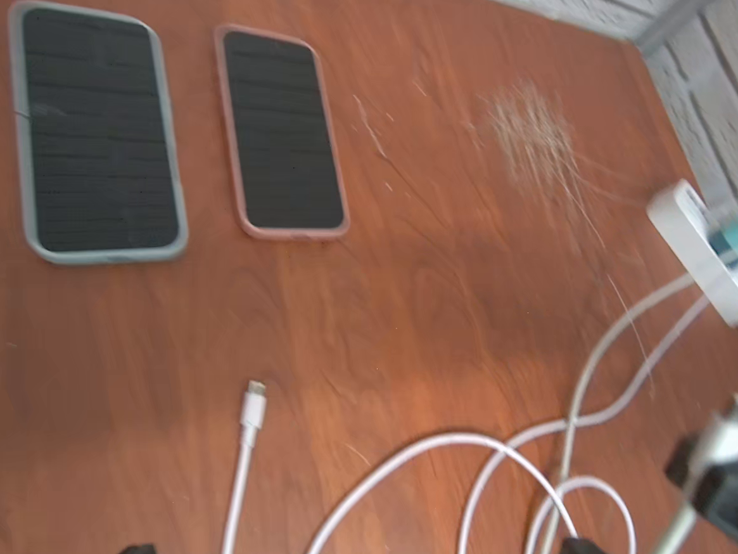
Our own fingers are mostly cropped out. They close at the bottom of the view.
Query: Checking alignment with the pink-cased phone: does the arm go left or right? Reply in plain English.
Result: left
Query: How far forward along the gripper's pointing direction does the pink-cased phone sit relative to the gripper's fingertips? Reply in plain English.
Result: Roughly 7.9 in.
